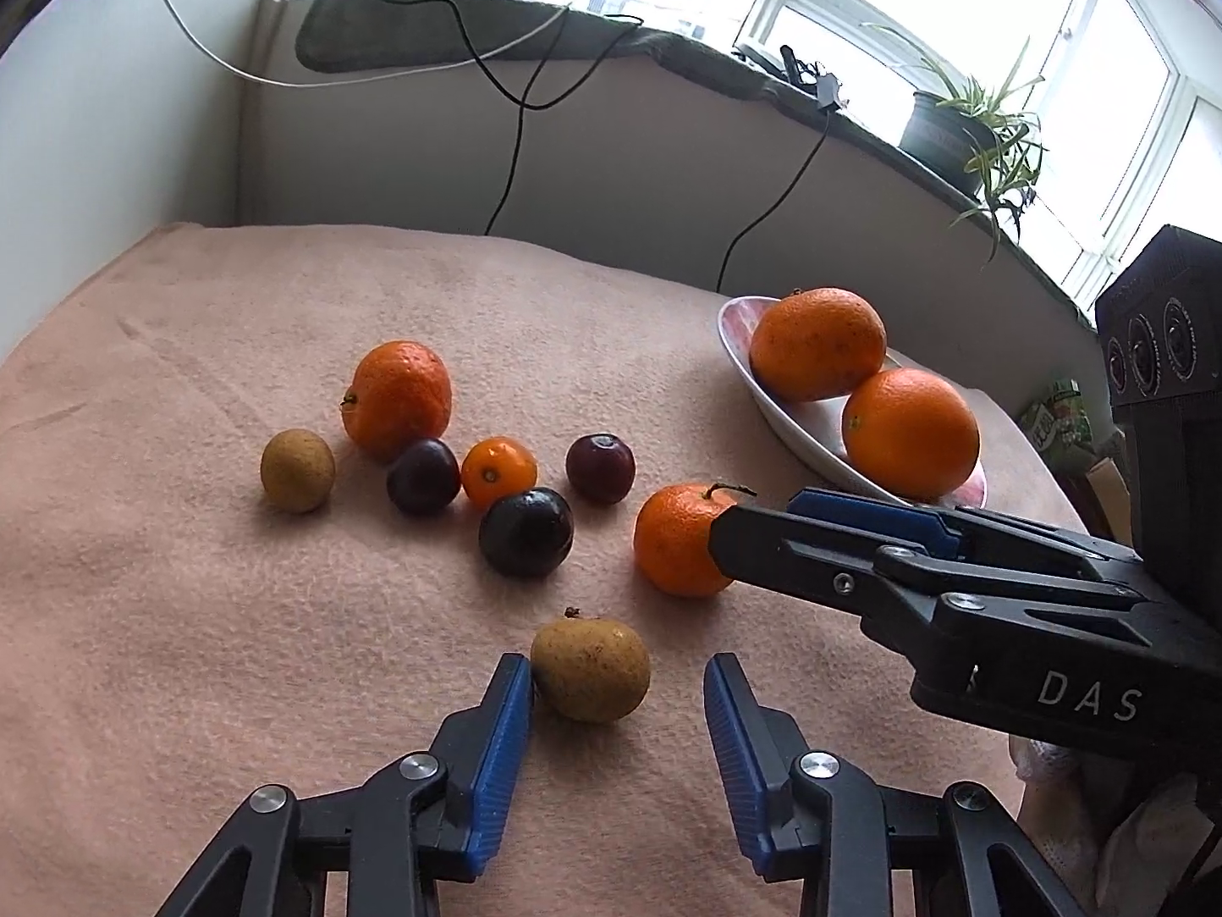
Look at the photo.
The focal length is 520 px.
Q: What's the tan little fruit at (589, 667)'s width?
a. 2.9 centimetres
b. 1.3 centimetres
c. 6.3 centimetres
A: a.
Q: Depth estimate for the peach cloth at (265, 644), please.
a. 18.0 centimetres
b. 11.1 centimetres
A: b.
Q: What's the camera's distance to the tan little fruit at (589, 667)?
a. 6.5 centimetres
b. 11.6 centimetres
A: b.
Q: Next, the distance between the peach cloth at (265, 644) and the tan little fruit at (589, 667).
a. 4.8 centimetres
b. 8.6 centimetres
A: b.
